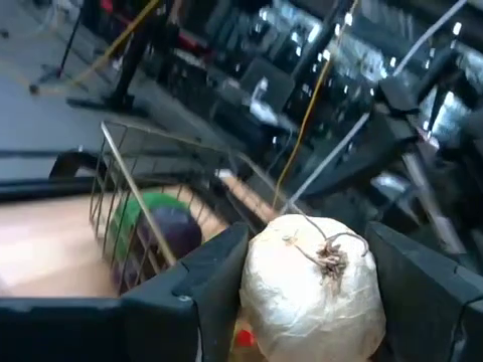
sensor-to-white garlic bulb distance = 9.2 centimetres
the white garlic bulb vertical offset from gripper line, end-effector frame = Down 0.3 centimetres
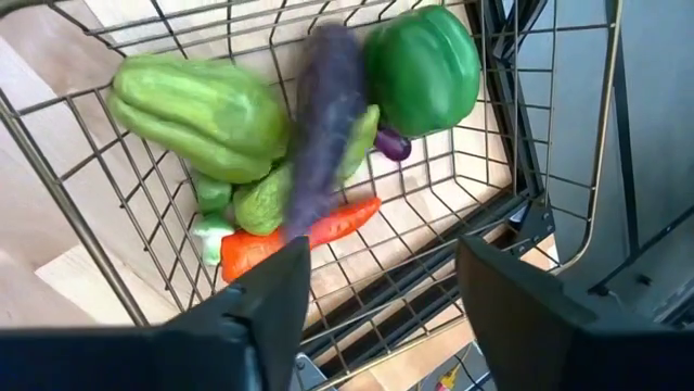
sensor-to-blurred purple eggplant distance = 22.8 centimetres
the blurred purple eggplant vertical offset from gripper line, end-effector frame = Up 2.0 centimetres
